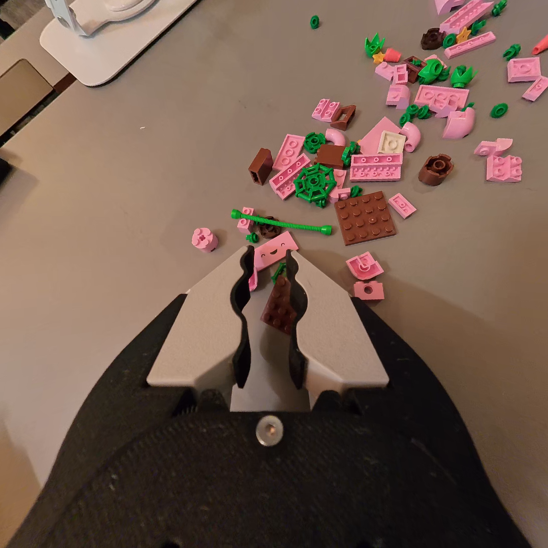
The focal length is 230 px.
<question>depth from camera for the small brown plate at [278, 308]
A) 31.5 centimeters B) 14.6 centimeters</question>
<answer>B</answer>
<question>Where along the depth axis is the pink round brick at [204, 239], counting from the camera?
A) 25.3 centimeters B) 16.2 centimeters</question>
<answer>B</answer>
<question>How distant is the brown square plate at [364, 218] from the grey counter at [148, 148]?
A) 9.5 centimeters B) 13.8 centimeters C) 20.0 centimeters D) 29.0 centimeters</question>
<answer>C</answer>
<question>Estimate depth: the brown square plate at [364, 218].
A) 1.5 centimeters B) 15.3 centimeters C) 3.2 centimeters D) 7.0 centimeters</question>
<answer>B</answer>
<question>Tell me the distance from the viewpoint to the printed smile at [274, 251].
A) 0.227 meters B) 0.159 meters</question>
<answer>B</answer>
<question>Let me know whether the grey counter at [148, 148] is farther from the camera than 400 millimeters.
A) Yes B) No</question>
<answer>B</answer>
